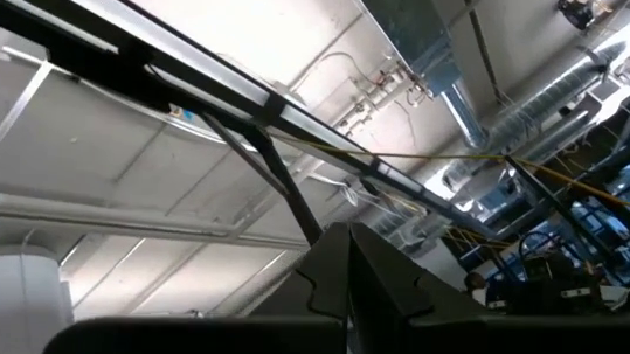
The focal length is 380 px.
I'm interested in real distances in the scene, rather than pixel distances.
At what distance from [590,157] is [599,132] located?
0.385m

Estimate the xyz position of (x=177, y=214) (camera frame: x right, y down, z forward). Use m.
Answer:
(-1.219, 0.331, 3.354)

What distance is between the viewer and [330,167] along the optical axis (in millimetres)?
3896

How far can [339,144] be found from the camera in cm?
227.5

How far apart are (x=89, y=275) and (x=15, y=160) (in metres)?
1.499

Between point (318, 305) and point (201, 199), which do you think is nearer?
point (318, 305)

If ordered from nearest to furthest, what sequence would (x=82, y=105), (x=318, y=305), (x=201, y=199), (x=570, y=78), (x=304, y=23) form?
(x=318, y=305), (x=82, y=105), (x=304, y=23), (x=201, y=199), (x=570, y=78)

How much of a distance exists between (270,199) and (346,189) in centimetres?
98.8

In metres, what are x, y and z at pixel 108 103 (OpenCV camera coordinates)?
(-1.268, -0.451, 2.310)

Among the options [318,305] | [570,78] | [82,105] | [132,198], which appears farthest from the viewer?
[570,78]

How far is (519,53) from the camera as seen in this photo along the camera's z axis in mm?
3888

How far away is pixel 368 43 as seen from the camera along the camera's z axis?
114.81 inches

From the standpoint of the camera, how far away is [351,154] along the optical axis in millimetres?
2387

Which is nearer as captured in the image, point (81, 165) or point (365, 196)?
point (81, 165)

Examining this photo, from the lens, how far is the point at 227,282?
15.065 feet

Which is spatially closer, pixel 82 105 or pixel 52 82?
pixel 52 82

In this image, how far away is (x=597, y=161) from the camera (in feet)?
18.458

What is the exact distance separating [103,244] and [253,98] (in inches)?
91.72

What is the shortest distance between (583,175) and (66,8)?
22.219 ft

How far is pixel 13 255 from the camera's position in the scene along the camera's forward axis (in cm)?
273.1

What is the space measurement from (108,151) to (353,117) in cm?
194.0

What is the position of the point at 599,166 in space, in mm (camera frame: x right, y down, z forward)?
(4300, -158, 5639)

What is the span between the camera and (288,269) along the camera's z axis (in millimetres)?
5014
